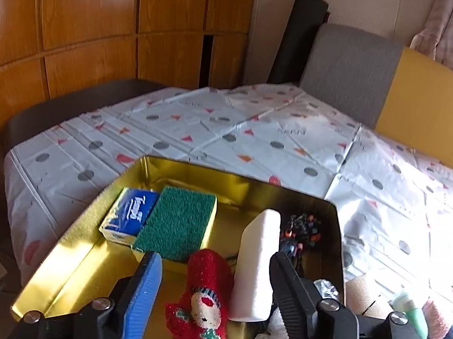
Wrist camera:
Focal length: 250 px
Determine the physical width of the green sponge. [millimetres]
72
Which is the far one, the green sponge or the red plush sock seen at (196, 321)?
green sponge
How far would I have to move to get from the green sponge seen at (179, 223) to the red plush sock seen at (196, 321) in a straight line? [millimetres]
117
